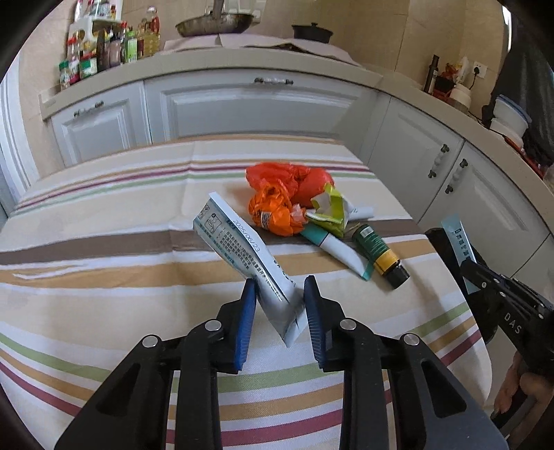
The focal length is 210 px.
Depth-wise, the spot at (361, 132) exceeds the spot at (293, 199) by 20.3 in.
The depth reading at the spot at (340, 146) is 15.3 in.
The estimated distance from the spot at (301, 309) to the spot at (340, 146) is 14.4 in.
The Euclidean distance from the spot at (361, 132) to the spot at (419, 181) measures 12.7 in.
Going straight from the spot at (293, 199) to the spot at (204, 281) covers 5.0 in.
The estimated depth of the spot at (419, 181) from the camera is 22.2 in.
